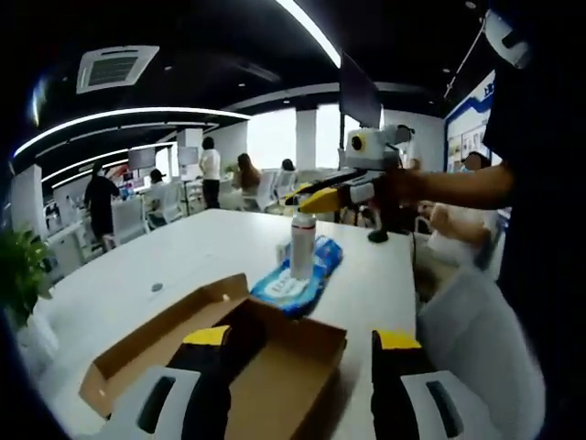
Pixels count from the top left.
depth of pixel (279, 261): 53 centimeters
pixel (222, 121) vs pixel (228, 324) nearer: pixel (228, 324)
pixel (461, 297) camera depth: 24 centimeters
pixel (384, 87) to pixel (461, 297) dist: 391 centimeters
